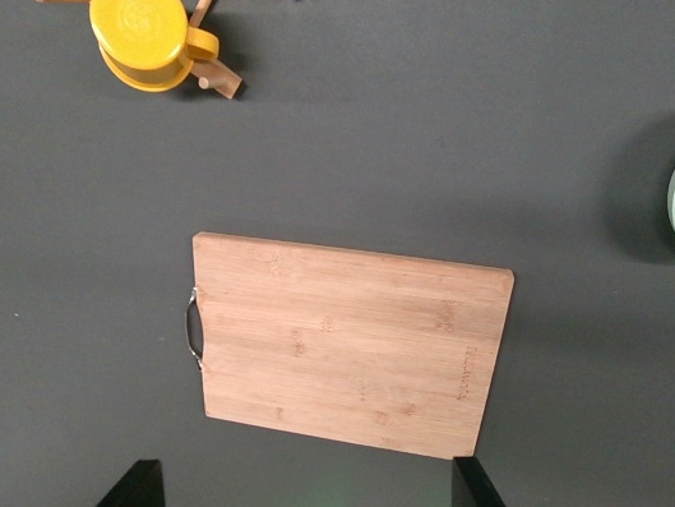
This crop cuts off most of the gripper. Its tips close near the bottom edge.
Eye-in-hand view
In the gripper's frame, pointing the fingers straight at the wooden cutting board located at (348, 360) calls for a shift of 1.9 cm to the right and 3.5 cm down.
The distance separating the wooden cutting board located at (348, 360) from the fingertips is 38.4 cm.
